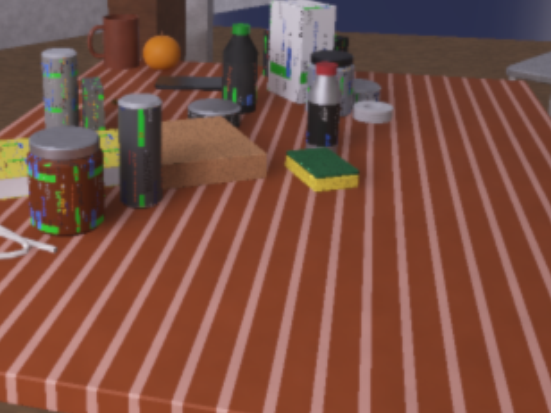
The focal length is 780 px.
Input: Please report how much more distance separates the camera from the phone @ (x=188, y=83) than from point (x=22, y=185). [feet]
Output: 1.7 feet
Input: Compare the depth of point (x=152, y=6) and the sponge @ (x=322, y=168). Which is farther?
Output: point (x=152, y=6)
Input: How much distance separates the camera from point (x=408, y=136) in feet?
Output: 4.1 feet
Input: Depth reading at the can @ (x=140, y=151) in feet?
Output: 3.0 feet
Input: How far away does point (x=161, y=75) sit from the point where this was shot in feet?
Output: 4.9 feet
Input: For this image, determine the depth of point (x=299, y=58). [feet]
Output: 4.4 feet
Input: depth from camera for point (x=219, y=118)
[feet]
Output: 3.8 feet
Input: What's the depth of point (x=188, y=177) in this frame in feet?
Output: 3.3 feet
